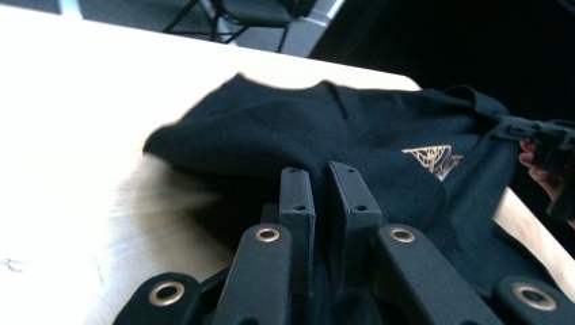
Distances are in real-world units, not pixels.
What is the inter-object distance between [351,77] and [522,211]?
35.5 cm

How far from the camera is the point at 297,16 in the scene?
1.334 metres

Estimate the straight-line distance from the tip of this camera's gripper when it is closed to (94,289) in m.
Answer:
0.123

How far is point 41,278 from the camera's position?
13.8 centimetres

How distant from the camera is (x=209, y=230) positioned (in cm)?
19.4

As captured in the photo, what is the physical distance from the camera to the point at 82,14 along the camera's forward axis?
1.271 m

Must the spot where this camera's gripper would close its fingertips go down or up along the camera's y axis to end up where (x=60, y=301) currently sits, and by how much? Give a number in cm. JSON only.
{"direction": "down", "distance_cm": 5.7}

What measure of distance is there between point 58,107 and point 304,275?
0.672 ft

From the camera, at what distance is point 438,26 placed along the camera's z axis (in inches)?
45.40

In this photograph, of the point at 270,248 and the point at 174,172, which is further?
the point at 174,172

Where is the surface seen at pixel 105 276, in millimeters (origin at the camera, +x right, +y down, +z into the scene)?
(-94, 59, 150)

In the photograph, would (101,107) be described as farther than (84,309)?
Yes

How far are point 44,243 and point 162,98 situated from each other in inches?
5.44

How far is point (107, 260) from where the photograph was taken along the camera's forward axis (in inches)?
6.11

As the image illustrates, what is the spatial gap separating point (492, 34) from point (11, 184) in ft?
4.242

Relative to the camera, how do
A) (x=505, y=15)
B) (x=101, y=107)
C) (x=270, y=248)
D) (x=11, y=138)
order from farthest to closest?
(x=505, y=15) → (x=101, y=107) → (x=11, y=138) → (x=270, y=248)

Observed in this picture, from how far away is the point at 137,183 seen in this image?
189 millimetres

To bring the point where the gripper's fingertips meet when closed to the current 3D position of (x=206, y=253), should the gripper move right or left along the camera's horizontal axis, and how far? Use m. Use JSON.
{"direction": "left", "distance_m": 0.060}

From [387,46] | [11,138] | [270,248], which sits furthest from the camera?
[387,46]

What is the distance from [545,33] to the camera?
0.894m

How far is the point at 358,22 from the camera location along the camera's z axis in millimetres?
1406

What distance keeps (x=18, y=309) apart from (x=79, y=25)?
0.745ft

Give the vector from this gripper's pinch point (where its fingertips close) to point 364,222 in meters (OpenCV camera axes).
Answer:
(0.010, 0.008, -0.038)

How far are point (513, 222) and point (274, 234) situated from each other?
0.500m

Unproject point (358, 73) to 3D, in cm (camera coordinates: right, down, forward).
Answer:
(12.1, -15.2, 50.0)

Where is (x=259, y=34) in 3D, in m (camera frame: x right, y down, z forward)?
(-0.168, -0.773, 1.766)

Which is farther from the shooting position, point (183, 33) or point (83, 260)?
point (183, 33)
